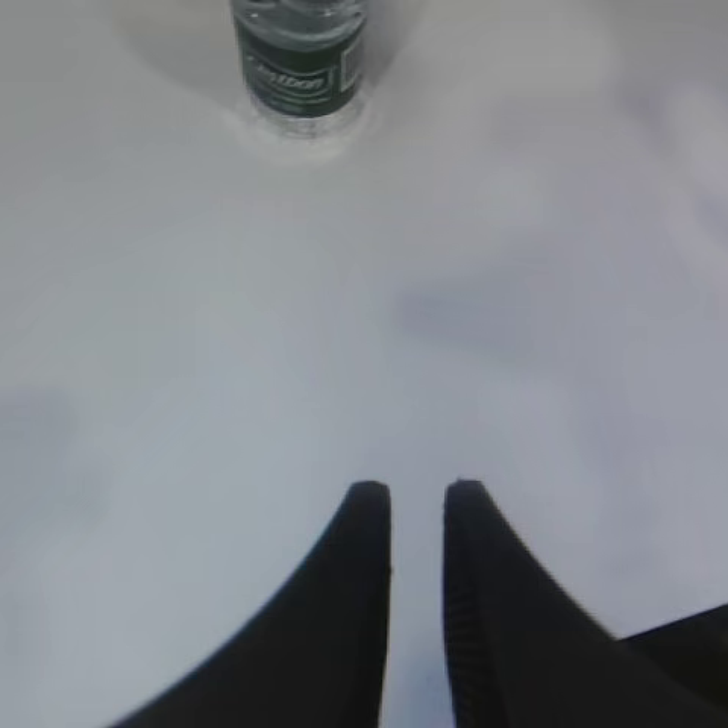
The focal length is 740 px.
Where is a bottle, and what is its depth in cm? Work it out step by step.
Location: (301, 46)
Edges: (243, 69), (361, 69)
Apparent size = 361 - 243 = 118 px
True size ≈ 5.4 cm
Depth = focal length · true size / apparent size = 740 · 5.4 / 118 = 33.9 cm
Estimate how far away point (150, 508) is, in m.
0.340
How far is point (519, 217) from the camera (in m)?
0.391
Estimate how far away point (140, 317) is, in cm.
35.8
